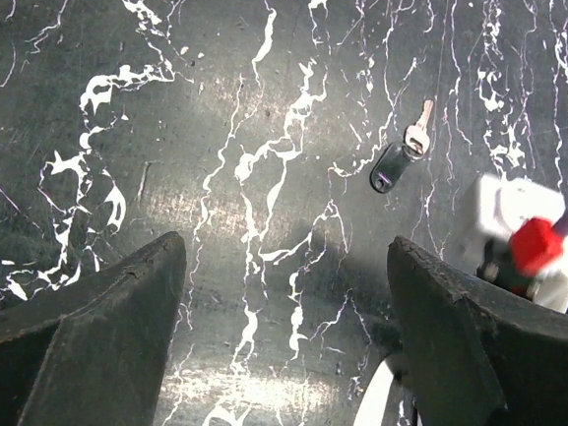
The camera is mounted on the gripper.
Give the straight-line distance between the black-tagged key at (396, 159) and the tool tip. 22.1cm.
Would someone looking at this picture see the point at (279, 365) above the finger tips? No.
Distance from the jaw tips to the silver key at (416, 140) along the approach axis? 18.3cm.
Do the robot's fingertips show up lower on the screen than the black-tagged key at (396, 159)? Yes.
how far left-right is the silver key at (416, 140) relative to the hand 10.8cm to the right.
